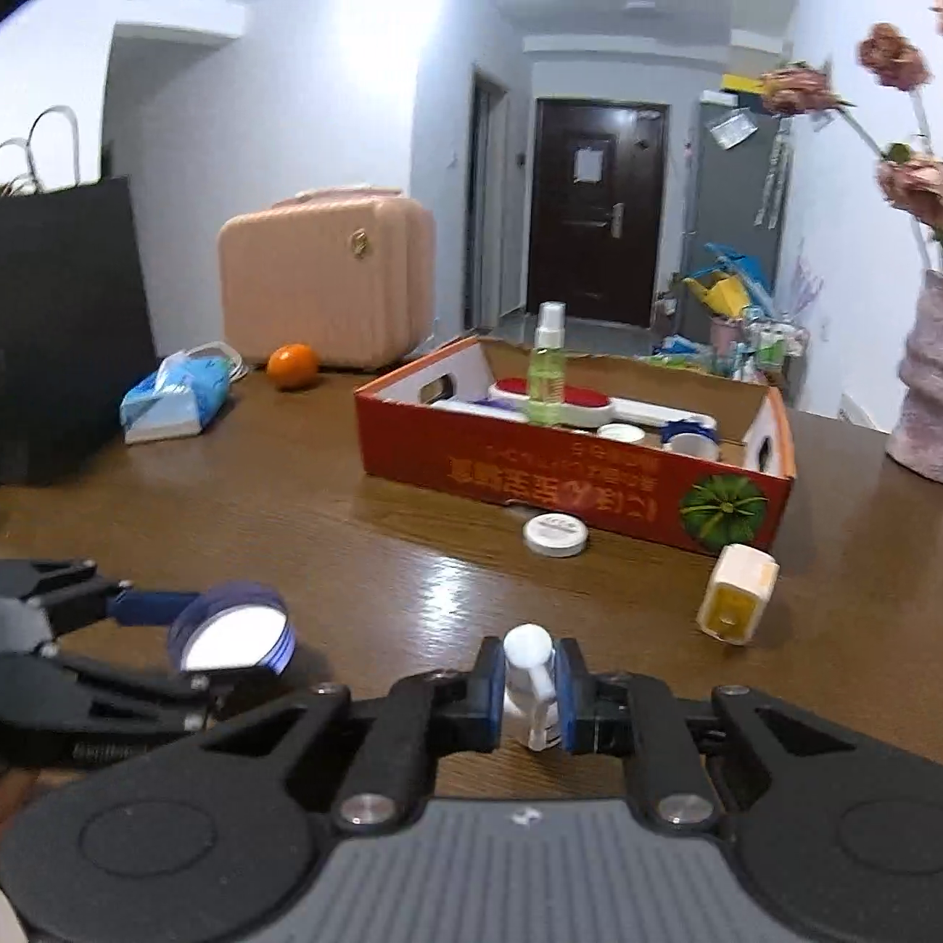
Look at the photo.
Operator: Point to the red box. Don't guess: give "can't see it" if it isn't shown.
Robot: [571, 472]
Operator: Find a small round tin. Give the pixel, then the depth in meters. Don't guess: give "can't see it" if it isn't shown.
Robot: [555, 535], 0.35 m
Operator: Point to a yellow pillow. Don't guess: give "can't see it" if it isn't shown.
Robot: can't see it
